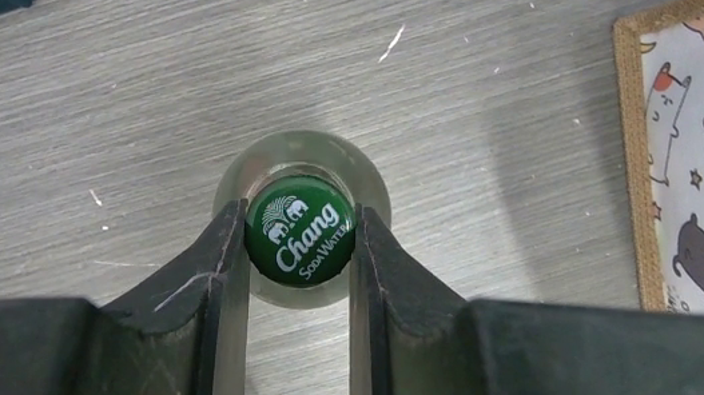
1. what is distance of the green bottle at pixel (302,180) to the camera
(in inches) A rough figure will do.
The depth is 5 in.
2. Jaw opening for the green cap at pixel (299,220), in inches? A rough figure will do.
The green cap at pixel (299,220): about 1 in.
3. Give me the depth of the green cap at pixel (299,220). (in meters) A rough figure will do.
The green cap at pixel (299,220) sits about 0.12 m away.
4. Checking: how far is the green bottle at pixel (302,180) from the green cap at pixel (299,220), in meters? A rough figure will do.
I'd say 0.01 m.
